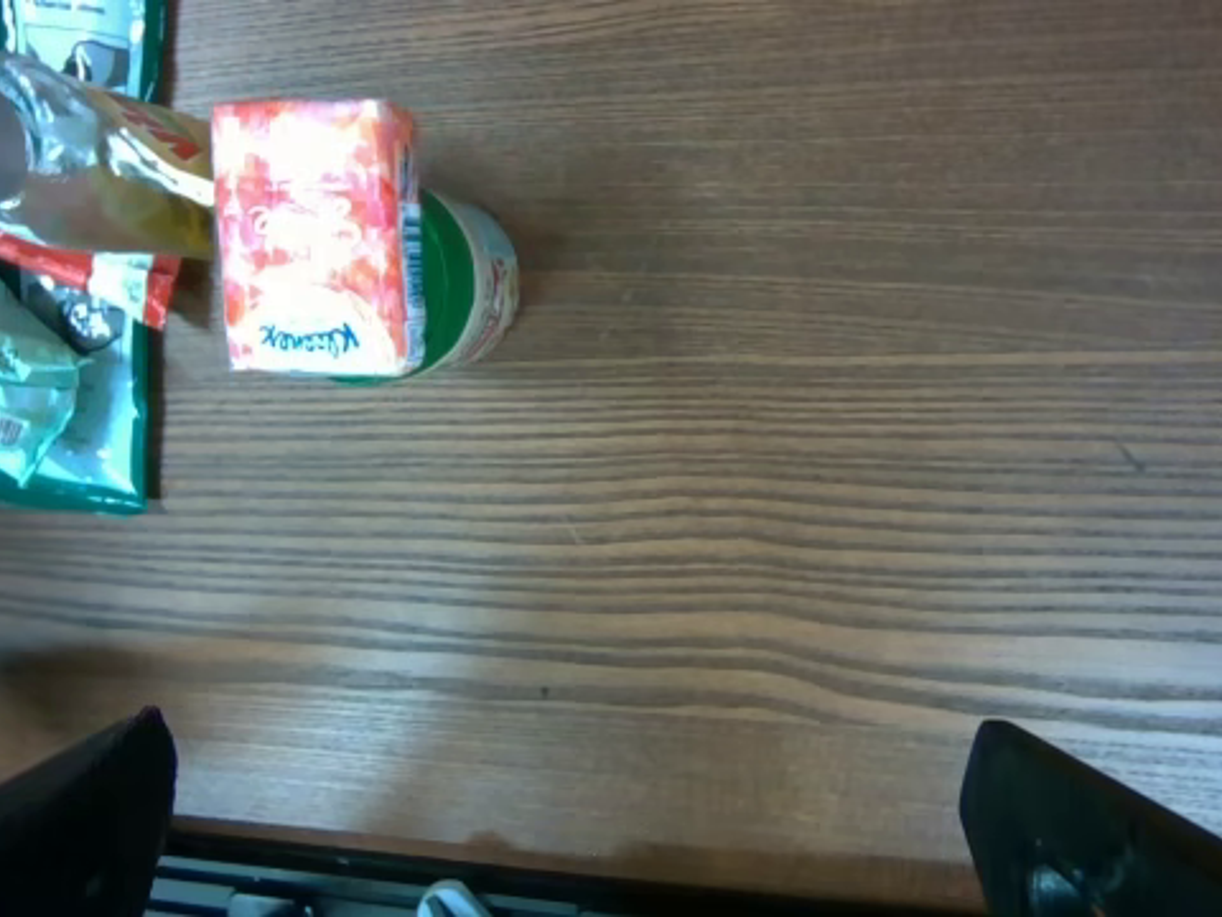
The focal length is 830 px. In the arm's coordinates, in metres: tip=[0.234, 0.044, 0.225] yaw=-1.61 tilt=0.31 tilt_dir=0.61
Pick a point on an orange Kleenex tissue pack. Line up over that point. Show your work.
Orange Kleenex tissue pack: pixel (311, 156)
Where the gripper would land: (685, 436)
Offset right in the image: about -0.096 m
Offset up in the image: about 0.089 m
Image right, in the arm's axes = (cos(yaw), sin(yaw)) = (cos(-1.61), sin(-1.61)) = (-0.039, -0.999)
Image up, in the arm's axes = (-sin(yaw), cos(yaw)) = (0.999, -0.039)
Move = offset right * image right + offset up * image up = -0.096 * (-0.039, -0.999) + 0.089 * (0.999, -0.039) = (0.093, 0.092) m
Goal = tip + move = (0.234, 0.044) + (0.093, 0.092) = (0.327, 0.136) m
Length of the move = sqrt(0.093^2 + 0.092^2) = 0.131 m
Lined up already (within 0.02 m)? 0.131 >= 0.02, so no
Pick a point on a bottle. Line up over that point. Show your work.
Bottle: pixel (70, 161)
Where the gripper would land: (685, 436)
Offset right in the image: about -0.159 m
Offset up in the image: about 0.088 m
Image right, in the arm's axes = (cos(yaw), sin(yaw)) = (cos(-1.61), sin(-1.61)) = (-0.039, -0.999)
Image up, in the arm's axes = (-sin(yaw), cos(yaw)) = (0.999, -0.039)
Move = offset right * image right + offset up * image up = -0.159 * (-0.039, -0.999) + 0.088 * (0.999, -0.039) = (0.094, 0.155) m
Goal = tip + move = (0.234, 0.044) + (0.094, 0.155) = (0.328, 0.199) m
Length of the move = sqrt(0.094^2 + 0.155^2) = 0.181 m
Lined up already (within 0.02 m)? 0.181 >= 0.02, so no
